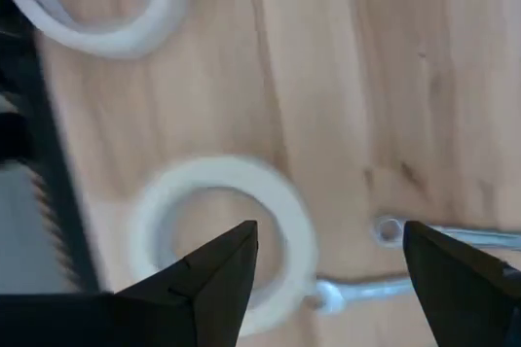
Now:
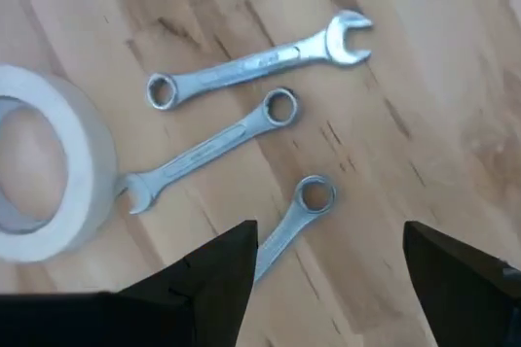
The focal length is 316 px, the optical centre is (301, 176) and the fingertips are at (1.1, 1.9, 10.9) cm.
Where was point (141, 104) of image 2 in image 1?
[359, 227]
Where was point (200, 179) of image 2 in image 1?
[390, 304]
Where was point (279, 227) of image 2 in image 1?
out of view
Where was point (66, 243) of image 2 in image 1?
[270, 325]
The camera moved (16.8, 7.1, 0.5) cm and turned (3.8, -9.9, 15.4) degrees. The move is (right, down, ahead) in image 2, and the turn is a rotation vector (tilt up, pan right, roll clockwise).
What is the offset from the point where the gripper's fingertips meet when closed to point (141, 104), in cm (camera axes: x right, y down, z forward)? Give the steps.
Match in image 1: (359, 227)
Lens distortion: small
With the camera's turn undone = (359, 227) rotated by (-3.8, 9.9, -15.4) degrees = (434, 226)
Disparity in x = 434 - 141 = 293 px
Pixels from centre = 434 - 301 = 133 px
Depth = (focal length × move right - pixels from centre × move ahead) / disparity = (316 × 16.8 - 133 × 0.5) / 293 = (5308.8 - 66.5) / 293 = 5242.3 / 293 = 17.9 cm
Right of the camera = (x - centre x) × depth / focal length = (141 - 301) × 17.9 / 316 = -9.1 cm
Down from the camera = (y - centre y) × depth / focal length = (104 - 176) × 17.9 / 316 = -4.1 cm
From the fingertips = (right, down, depth) - fingertips = (-9.1, -4.1, 17.9) - (1.1, 1.9, 10.9) = (-10.2, -6.0, 7.0) cm
Between the fingers? no
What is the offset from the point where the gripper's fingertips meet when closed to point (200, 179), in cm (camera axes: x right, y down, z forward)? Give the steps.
Match in image 1: (390, 304)
Lens distortion: small
With the camera's turn undone = (390, 304) rotated by (-3.8, 9.9, -15.4) degrees = (494, 301)
Disparity in x = 494 - 200 = 294 px
Pixels from centre = 494 - 301 = 193 px
Depth = (focal length × move right - pixels from centre × move ahead) / disparity = (316 × 16.8 - 193 × 0.5) / 294 = (5308.8 - 96.5) / 294 = 5212.3 / 294 = 17.7 cm
Right of the camera = (x - centre x) × depth / focal length = (200 - 301) × 17.7 / 316 = -5.7 cm
Down from the camera = (y - centre y) × depth / focal length = (179 - 176) × 17.7 / 316 = 0.2 cm
From the fingertips = (right, down, depth) - fingertips = (-5.7, 0.2, 17.7) - (1.1, 1.9, 10.9) = (-6.8, -1.7, 6.8) cm
Between the fingers? no
